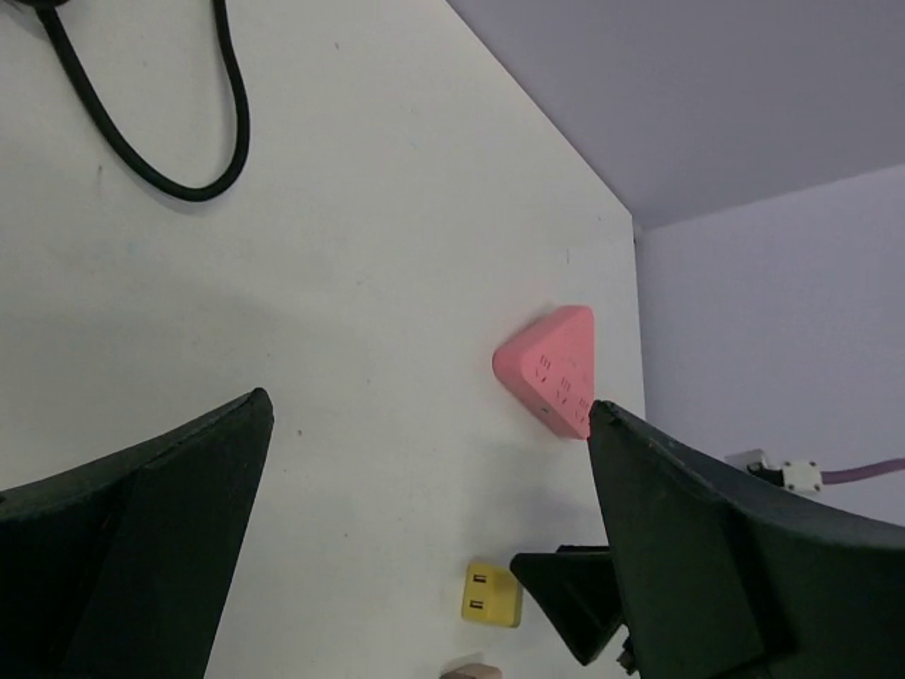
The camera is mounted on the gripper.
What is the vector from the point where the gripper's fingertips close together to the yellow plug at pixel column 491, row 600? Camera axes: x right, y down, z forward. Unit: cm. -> 3.6, 17.2, 25.6
